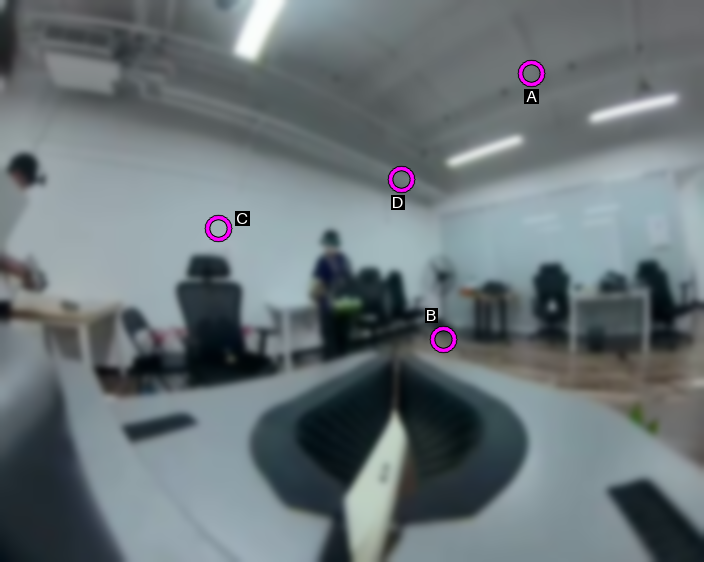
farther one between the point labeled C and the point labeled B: the point labeled B
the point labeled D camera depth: 3.52 m
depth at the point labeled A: 1.63 m
